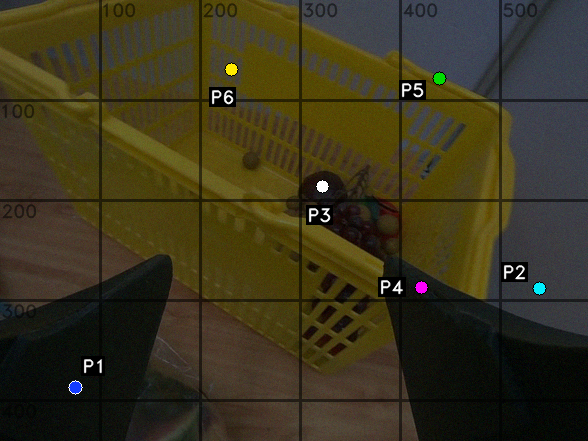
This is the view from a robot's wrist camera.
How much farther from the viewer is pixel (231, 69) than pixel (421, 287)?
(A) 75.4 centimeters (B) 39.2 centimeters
B
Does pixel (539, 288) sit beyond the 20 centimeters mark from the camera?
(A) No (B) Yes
B
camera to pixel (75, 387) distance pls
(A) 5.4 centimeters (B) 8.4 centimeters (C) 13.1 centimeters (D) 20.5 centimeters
B
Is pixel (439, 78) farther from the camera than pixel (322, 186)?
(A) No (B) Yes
A
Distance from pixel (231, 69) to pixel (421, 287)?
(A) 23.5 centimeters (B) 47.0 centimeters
B
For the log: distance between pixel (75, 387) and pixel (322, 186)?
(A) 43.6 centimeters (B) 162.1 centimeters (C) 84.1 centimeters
A
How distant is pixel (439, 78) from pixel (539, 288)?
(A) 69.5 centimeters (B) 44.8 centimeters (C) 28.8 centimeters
C
